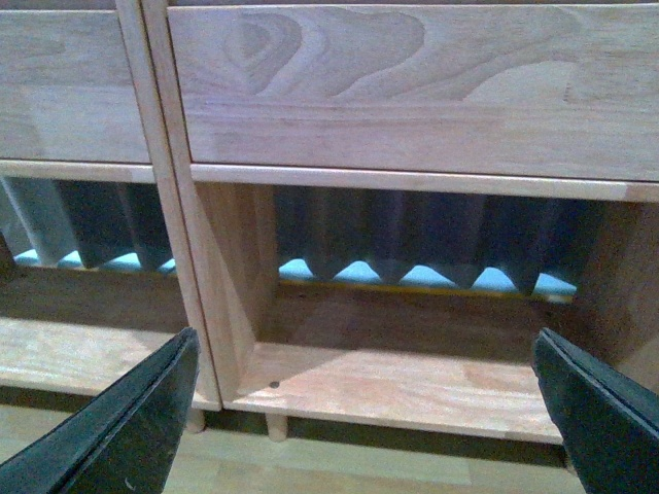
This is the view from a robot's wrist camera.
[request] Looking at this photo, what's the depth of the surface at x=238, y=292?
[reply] ~22.7 inches
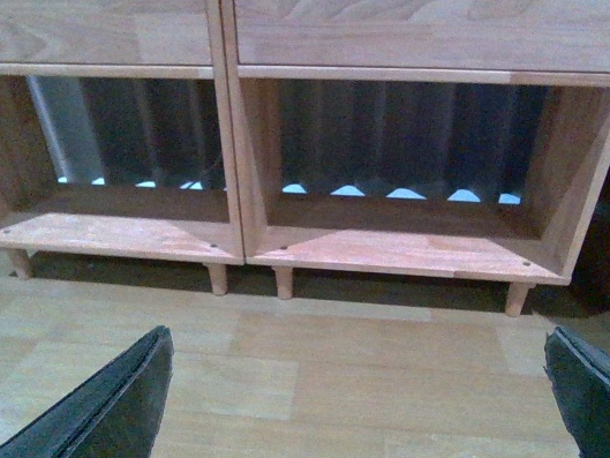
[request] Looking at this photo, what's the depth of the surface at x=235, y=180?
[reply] ~33.2 inches
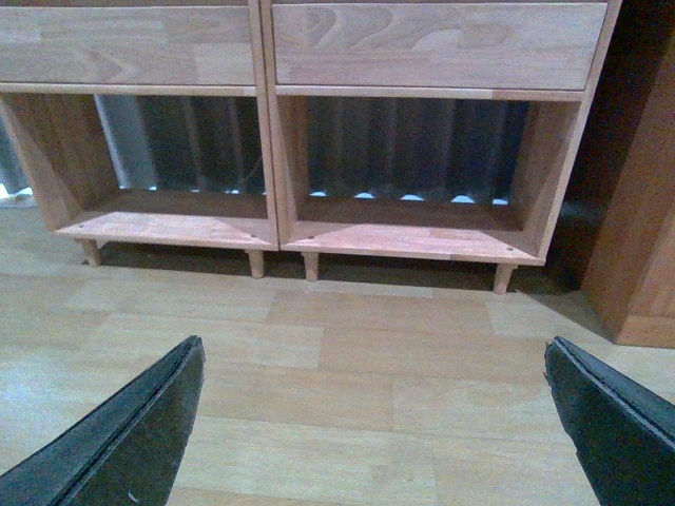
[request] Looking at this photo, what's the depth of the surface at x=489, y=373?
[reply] ~31.8 inches
